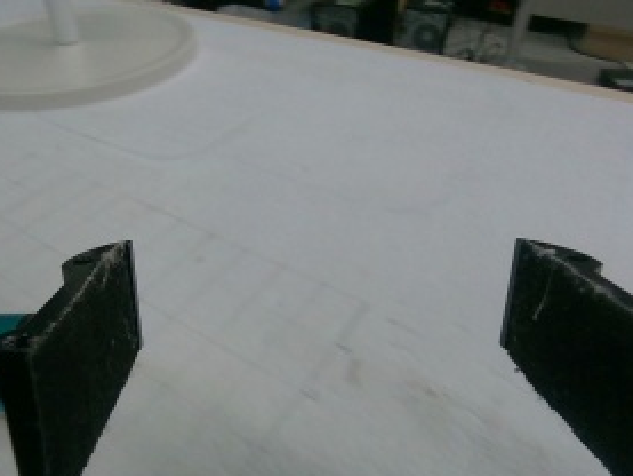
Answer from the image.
How far off is pixel <545, 40> from whoever took this picture?

about 2.435 meters

which one closer to camera, pixel <195, 40> or pixel <311, 197>?

pixel <311, 197>

Give me the range from the camera to pixel <442, 99>.

about 0.347 meters

Tell me the distance from the viewpoint to pixel <147, 83>.

about 0.351 meters

